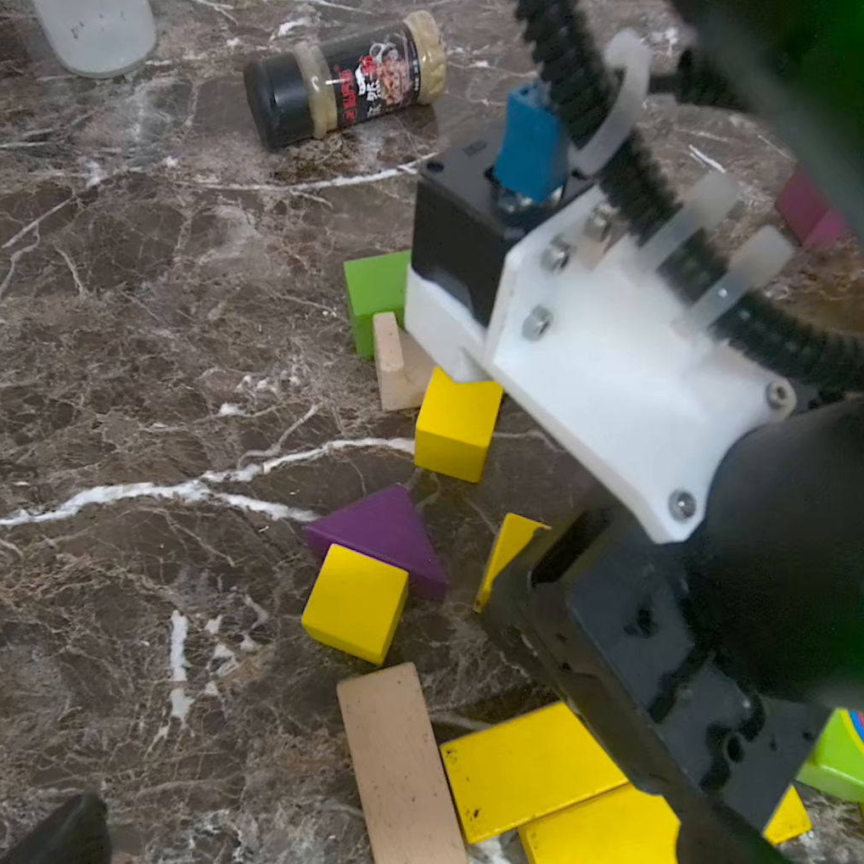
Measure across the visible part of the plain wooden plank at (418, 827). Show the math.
True span ≈ 3.0 cm
Edge pixels: (369, 840), (458, 818)
Apparent span = √((458 − 369)² + (840 − 818)²) = 92 px
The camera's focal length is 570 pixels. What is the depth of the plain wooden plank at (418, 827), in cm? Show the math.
Depth = focal length × true span / apparent span = 570 × 3.0 / 92 = 18.6 cm
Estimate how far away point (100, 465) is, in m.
0.25
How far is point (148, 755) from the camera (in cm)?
21.0
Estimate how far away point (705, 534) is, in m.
0.12
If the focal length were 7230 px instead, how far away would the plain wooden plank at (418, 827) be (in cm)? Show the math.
Depth = focal length × true span / apparent span = 7230 × 3.0 / 92 = 235.8 cm
